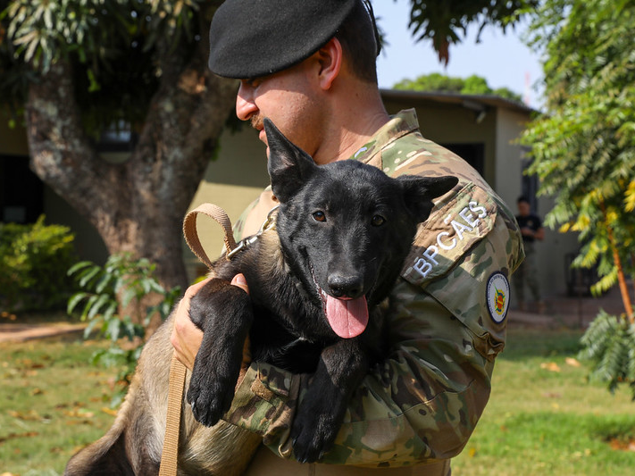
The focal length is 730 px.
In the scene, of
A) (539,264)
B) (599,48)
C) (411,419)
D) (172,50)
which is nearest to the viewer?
(411,419)

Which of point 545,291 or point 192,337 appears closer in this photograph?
point 192,337

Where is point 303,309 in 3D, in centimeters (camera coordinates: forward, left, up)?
(194, 4, -19)

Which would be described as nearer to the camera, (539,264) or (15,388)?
(15,388)

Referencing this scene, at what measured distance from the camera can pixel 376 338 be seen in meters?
1.90

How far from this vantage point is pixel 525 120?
45.6 ft

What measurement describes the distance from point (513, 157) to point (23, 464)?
10573 millimetres

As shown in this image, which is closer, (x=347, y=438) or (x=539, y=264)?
(x=347, y=438)

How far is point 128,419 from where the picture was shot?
247 cm

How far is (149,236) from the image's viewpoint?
812 cm

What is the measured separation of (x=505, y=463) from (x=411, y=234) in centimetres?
419

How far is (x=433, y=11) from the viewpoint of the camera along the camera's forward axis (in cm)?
771

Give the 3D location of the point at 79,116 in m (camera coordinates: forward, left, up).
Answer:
(8.21, 2.69, 1.37)

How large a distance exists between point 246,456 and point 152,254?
20.6 feet

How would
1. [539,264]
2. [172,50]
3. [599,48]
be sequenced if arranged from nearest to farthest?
[599,48], [172,50], [539,264]

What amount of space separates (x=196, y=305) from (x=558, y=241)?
589 inches

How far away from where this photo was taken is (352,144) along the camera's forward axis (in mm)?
2280

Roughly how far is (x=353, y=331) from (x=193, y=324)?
447mm

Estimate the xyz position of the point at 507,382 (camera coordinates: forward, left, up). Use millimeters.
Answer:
(7936, -2087, -1587)

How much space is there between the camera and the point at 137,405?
7.89ft

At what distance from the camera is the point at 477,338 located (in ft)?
5.68

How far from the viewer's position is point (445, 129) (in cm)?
1300

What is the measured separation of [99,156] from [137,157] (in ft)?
2.08
